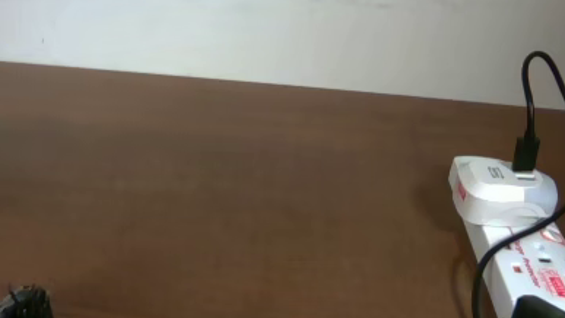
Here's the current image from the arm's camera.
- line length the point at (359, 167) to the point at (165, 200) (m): 0.186
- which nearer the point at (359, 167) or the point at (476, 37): point at (359, 167)
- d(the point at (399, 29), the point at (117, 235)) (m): 0.404
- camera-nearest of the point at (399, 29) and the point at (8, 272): point at (8, 272)
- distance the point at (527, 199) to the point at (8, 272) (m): 0.365
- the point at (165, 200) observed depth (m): 0.398
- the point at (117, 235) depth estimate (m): 0.360
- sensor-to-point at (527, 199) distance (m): 0.339
